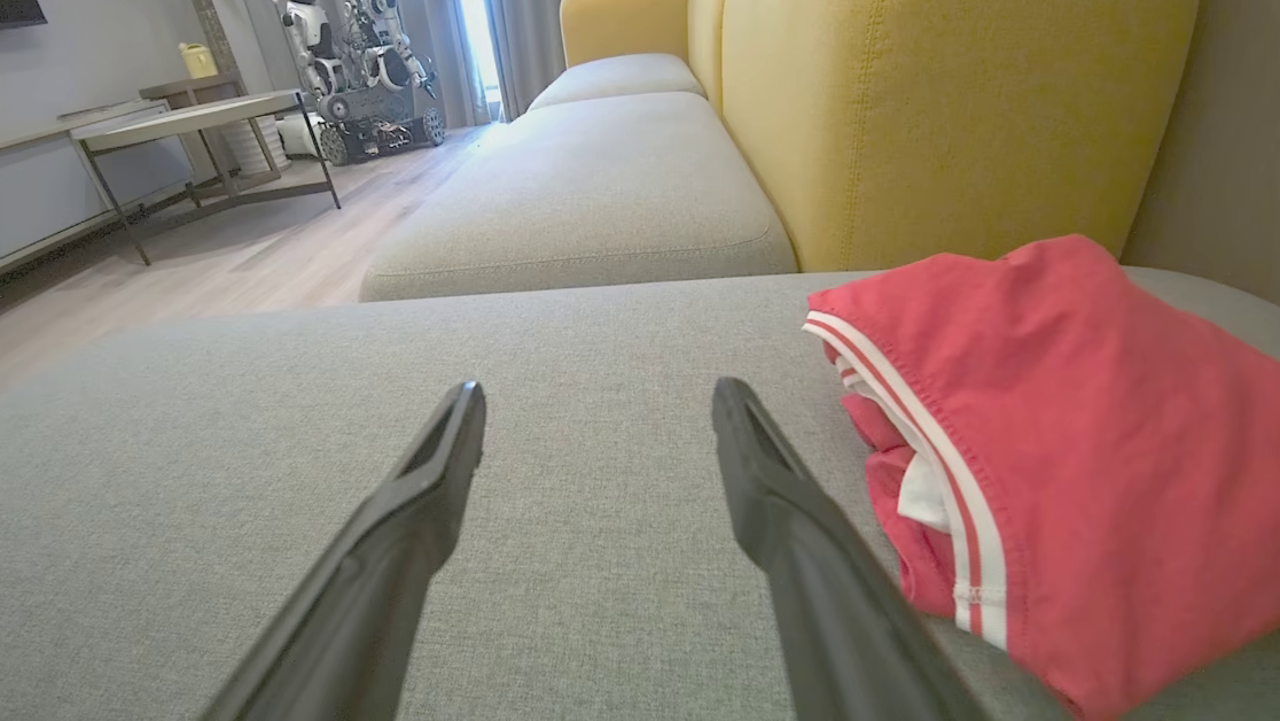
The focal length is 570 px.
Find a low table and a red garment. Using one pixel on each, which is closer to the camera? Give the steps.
Low table: pixel (198, 118), depth ≈ 189.3 cm
Red garment: pixel (1071, 444), depth ≈ 19.7 cm
Comparison: 19.7 < 189.3
Closer to the camera: red garment
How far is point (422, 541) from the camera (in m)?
0.08
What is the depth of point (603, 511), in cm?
26.4
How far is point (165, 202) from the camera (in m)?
2.48
